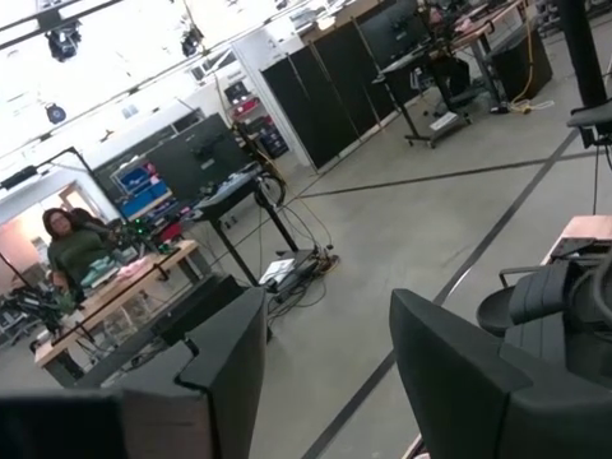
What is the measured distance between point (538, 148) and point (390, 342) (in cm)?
201.9

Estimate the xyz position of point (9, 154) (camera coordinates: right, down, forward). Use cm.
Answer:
(-302.5, -76.2, 407.8)

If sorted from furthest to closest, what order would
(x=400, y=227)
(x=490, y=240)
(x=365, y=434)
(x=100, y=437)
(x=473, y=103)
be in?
(x=473, y=103) → (x=400, y=227) → (x=490, y=240) → (x=365, y=434) → (x=100, y=437)

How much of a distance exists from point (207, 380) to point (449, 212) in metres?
3.218

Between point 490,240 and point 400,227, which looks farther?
point 400,227

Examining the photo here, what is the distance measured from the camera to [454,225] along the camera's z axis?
2887mm

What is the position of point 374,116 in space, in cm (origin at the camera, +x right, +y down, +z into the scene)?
(89.2, -148.3, 547.3)

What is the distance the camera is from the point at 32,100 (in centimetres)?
409.2

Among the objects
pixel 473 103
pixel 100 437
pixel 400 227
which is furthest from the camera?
pixel 473 103

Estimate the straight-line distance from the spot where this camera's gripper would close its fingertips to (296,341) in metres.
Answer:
2.708

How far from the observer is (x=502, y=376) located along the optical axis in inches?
2.46

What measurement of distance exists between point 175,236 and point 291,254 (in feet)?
3.381

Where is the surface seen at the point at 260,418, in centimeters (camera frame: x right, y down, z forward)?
(-24.9, 103.8, 224.0)

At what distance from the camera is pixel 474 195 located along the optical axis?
308.3 cm

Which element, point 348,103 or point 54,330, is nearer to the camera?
point 54,330

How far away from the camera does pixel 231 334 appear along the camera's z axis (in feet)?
0.249

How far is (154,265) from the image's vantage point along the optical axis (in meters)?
2.779

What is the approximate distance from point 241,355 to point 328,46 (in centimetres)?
555.1

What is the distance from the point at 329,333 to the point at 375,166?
2.788 m

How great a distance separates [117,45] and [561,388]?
17.304 ft

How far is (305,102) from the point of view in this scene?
17.559ft

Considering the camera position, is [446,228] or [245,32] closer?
[446,228]

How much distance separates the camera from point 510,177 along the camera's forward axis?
302.5 centimetres

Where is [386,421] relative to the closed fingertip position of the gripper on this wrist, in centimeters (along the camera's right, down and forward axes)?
(34.4, 81.3, 168.0)

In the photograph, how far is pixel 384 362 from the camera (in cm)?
211.6

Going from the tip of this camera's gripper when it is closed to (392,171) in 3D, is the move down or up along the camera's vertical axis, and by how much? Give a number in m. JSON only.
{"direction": "up", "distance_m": 0.639}

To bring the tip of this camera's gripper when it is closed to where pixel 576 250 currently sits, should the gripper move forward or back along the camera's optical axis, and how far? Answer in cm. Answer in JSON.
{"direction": "forward", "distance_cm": 69.3}
